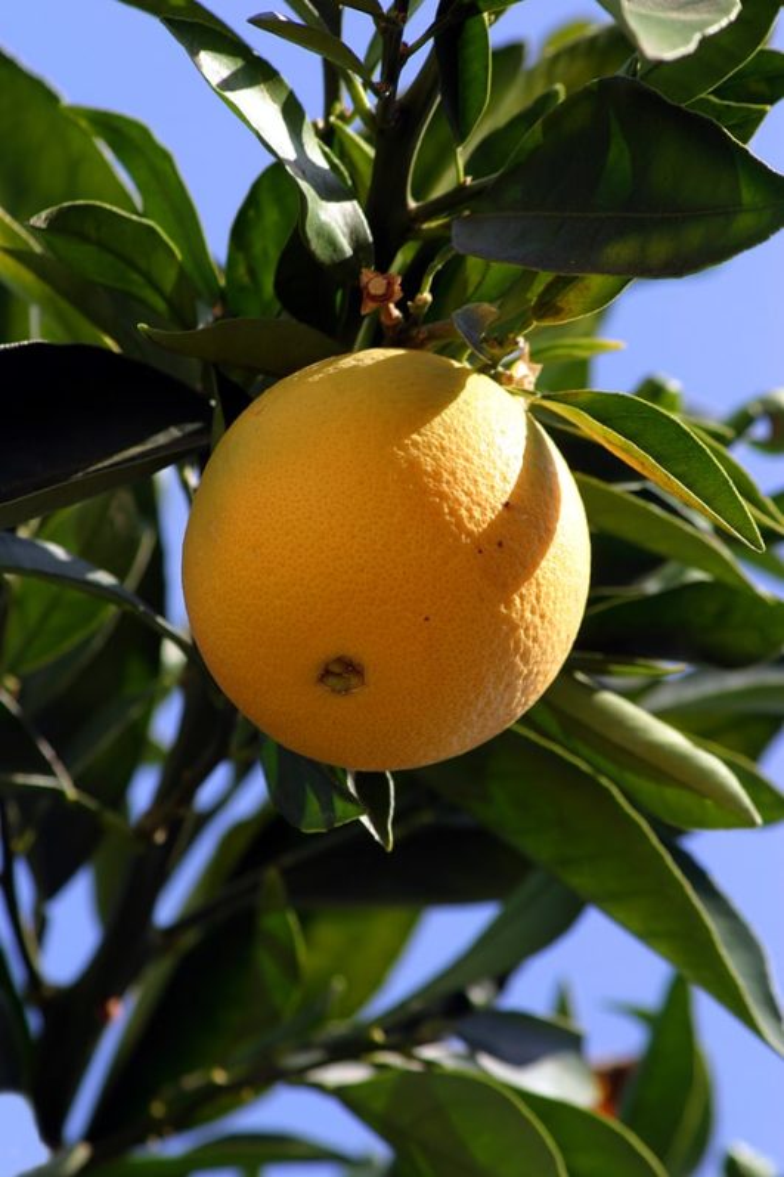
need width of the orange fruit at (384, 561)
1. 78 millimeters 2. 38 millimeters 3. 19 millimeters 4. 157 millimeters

1

